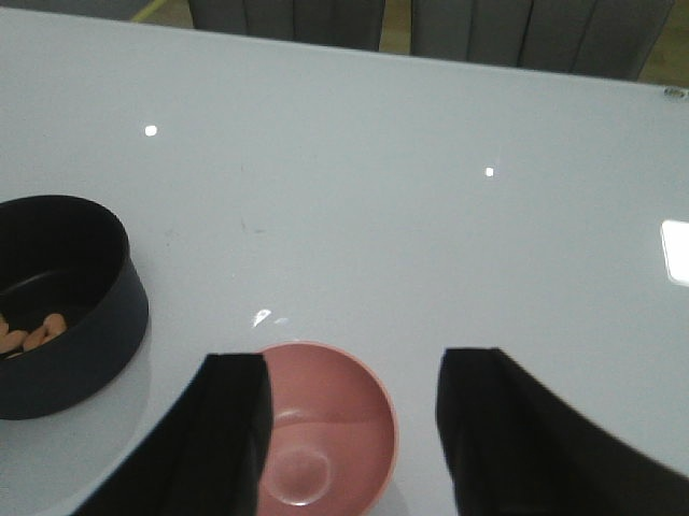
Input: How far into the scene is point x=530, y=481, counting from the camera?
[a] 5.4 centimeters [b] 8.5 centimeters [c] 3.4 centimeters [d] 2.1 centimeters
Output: b
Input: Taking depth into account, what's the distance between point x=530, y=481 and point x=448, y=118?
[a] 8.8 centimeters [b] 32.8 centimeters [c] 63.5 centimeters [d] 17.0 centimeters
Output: c
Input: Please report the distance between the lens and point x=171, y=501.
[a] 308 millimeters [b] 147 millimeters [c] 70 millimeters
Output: c
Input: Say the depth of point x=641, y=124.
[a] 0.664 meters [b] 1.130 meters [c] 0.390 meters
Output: a
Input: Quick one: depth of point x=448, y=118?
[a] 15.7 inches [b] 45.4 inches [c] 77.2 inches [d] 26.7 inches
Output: d
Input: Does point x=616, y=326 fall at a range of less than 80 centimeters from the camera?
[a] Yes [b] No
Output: a
